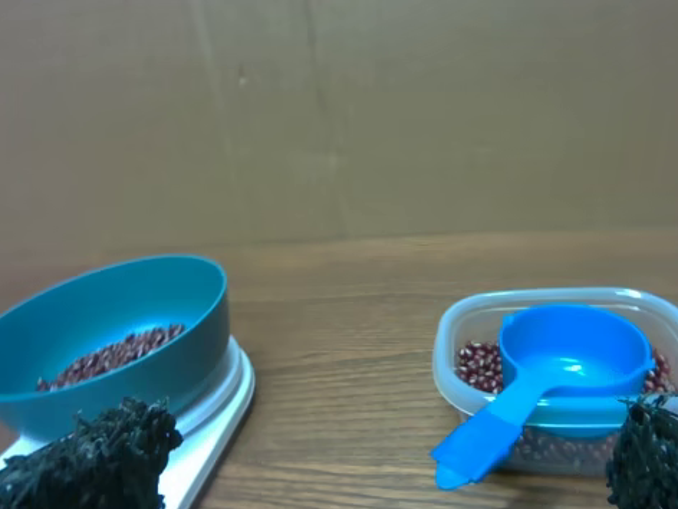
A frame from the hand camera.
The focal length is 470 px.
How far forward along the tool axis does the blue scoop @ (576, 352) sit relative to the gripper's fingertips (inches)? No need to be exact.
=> 8 in.
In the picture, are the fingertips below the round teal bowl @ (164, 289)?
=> Yes.
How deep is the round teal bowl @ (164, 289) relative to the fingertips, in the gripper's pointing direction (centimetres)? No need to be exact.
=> Roughly 28 cm.
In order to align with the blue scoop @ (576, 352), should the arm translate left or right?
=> For the blue scoop @ (576, 352), it's right.
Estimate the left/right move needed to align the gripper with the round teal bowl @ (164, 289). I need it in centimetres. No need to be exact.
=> Estimate: 20 cm left.
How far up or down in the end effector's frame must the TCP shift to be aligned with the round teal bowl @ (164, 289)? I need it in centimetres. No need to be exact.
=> Move 12 cm down.
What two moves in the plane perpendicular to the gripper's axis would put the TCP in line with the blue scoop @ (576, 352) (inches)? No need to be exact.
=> You'd move 5 in right and 5 in down.
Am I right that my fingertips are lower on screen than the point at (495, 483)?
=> No.
